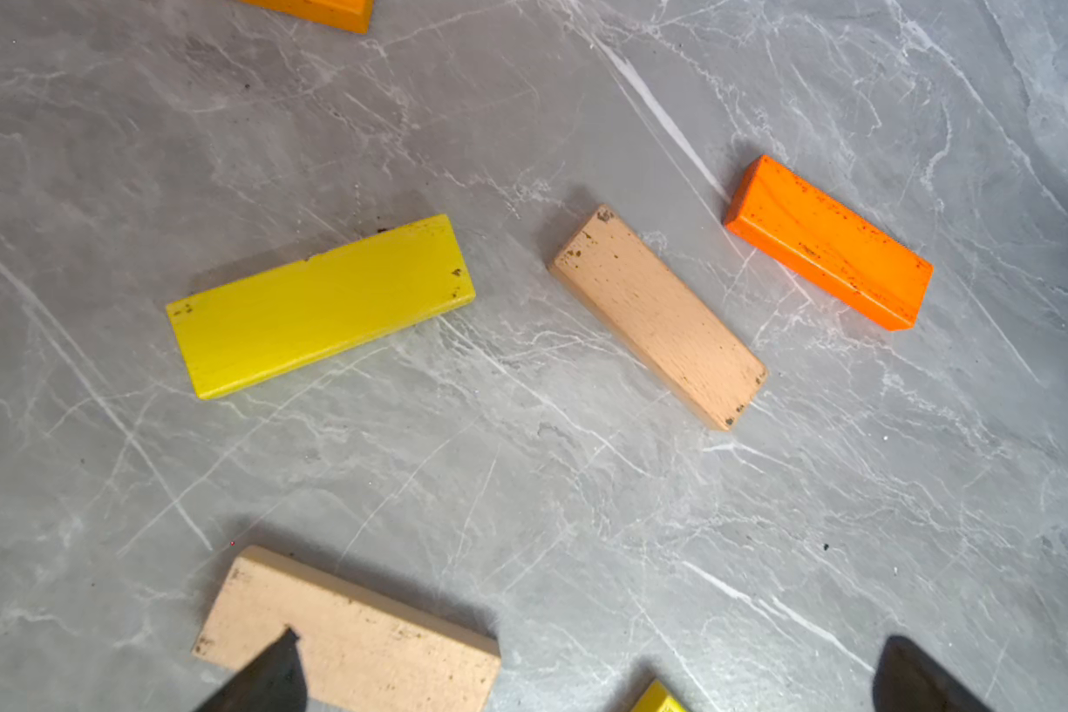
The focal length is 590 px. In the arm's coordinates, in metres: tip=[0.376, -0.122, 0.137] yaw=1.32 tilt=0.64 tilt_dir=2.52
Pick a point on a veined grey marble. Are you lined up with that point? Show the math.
Veined grey marble: pixel (64, 139)
Where the gripper would land if it went straight down: (508, 530)
Offset right in the image: about -0.143 m
Offset up in the image: about 0.120 m
Image right, in the arm's axes = (cos(yaw), sin(yaw)) = (cos(1.32), sin(1.32)) = (0.248, 0.969)
Image up, in the arm's axes = (-sin(yaw), cos(yaw)) = (-0.969, 0.248)
Move = offset right * image right + offset up * image up = -0.143 * (0.248, 0.969) + 0.120 * (-0.969, 0.248) = (-0.152, -0.109) m
Goal = tip + move = (0.376, -0.122) + (-0.152, -0.109) = (0.224, -0.231) m
Distance to move = sqrt((-0.152)^2 + (-0.109)^2) = 0.187 m
Lined up (within 0.02 m)? 0.187 >= 0.02, so no
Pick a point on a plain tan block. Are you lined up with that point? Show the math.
Plain tan block: pixel (395, 666)
Where the gripper would land if it went straight down: (508, 530)
Offset right in the image: about -0.036 m
Offset up in the image: about -0.035 m
Image right, in the arm's axes = (cos(yaw), sin(yaw)) = (cos(1.32), sin(1.32)) = (0.248, 0.969)
Image up, in the arm's axes = (-sin(yaw), cos(yaw)) = (-0.969, 0.248)
Move = offset right * image right + offset up * image up = -0.036 * (0.248, 0.969) + (-0.035) * (-0.969, 0.248) = (0.025, -0.044) m
Goal = tip + move = (0.376, -0.122) + (0.025, -0.044) = (0.401, -0.166) m
Distance to move = sqrt(0.025^2 + (-0.044)^2) = 0.051 m
Lined up (within 0.02 m)? 0.051 >= 0.02, so no
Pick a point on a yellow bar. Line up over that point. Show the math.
Yellow bar: pixel (308, 310)
Where the gripper would land if it went straight down: (508, 530)
Offset right in the image: about -0.066 m
Offset up in the image: about 0.070 m
Image right, in the arm's axes = (cos(yaw), sin(yaw)) = (cos(1.32), sin(1.32)) = (0.248, 0.969)
Image up, in the arm's axes = (-sin(yaw), cos(yaw)) = (-0.969, 0.248)
Move = offset right * image right + offset up * image up = -0.066 * (0.248, 0.969) + 0.070 * (-0.969, 0.248) = (-0.084, -0.047) m
Goal = tip + move = (0.376, -0.122) + (-0.084, -0.047) = (0.292, -0.169) m
Distance to move = sqrt((-0.084)^2 + (-0.047)^2) = 0.096 m
Lined up before the move (within 0.02 m)? 0.096 >= 0.02, so no
